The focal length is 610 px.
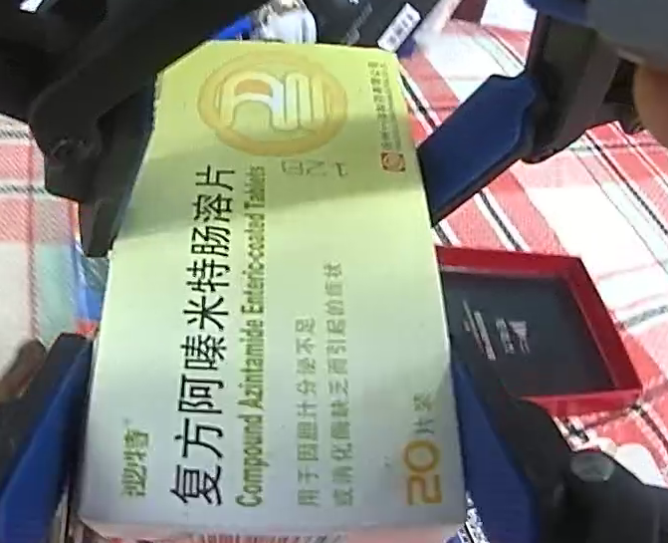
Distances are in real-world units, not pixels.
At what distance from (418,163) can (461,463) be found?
0.07m

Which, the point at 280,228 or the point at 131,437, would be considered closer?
the point at 131,437

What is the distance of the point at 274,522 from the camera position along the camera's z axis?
9.5cm

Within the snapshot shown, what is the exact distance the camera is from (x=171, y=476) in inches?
3.79

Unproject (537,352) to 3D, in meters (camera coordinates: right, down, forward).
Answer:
(0.107, 0.044, 0.311)

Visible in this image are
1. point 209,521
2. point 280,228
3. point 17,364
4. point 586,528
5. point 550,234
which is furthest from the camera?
point 550,234

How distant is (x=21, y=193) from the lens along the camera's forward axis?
29.8 cm

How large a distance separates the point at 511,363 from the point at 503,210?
0.12 meters

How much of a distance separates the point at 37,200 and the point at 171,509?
0.25 m

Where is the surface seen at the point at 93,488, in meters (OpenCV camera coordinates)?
(-0.039, 0.037, 0.093)

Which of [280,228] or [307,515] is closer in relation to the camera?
[307,515]

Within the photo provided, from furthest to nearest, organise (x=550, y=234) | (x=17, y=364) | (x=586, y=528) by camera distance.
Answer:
1. (x=550, y=234)
2. (x=17, y=364)
3. (x=586, y=528)

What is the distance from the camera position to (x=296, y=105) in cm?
14.6

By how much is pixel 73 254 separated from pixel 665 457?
32.6 cm

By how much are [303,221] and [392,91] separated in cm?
4.8

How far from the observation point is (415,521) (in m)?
0.10

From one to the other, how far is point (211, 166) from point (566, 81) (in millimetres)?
80

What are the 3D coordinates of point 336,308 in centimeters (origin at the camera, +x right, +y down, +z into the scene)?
(0.1, 0.7, 11.7)

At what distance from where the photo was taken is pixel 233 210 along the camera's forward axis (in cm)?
12.6

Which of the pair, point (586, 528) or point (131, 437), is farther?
point (131, 437)

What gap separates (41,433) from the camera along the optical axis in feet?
0.28

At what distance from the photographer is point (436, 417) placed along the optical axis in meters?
0.11

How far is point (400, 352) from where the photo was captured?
114 mm
